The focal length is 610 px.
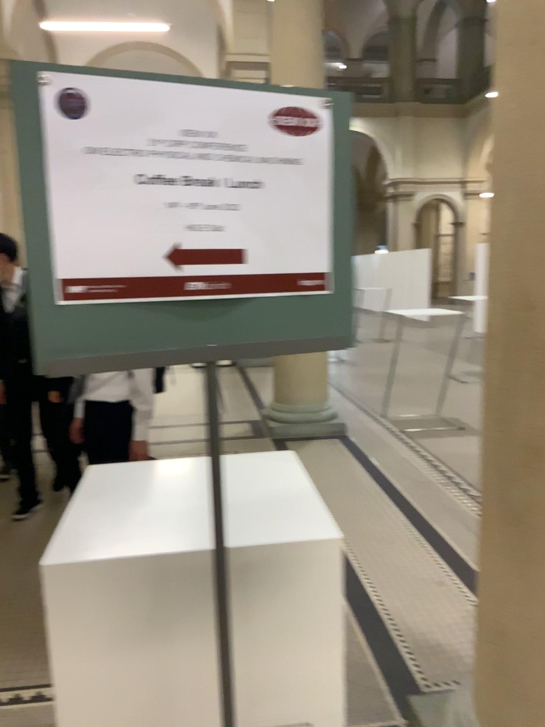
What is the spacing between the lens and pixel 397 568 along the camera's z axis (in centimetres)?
309

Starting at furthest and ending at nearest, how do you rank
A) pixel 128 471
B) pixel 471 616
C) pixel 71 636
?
pixel 471 616
pixel 128 471
pixel 71 636

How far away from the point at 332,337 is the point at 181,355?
244 mm

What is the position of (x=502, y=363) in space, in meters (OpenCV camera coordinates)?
(0.56, 0.02, 1.47)

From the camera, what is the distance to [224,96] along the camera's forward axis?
89cm

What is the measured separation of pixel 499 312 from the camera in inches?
57.6

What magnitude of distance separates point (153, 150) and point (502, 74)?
0.96m

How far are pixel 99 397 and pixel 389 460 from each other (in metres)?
2.72

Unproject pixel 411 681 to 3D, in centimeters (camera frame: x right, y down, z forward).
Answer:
(51, 118, 221)

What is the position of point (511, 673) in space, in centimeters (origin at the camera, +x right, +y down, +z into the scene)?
(61, 81, 156)

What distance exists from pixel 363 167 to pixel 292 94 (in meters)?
0.16

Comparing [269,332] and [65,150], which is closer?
[65,150]

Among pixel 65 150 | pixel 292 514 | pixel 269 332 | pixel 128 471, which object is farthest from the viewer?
pixel 128 471

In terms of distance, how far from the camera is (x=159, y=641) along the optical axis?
1224 millimetres

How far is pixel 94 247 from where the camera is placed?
0.82 metres

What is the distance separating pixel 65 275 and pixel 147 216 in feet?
0.46

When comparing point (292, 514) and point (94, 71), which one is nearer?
point (94, 71)

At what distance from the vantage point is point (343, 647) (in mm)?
1247

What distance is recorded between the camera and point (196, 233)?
0.89m

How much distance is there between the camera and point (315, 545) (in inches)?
48.5

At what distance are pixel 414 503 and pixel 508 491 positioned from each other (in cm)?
254

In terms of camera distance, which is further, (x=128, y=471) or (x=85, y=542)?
(x=128, y=471)

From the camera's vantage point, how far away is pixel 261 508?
141 cm
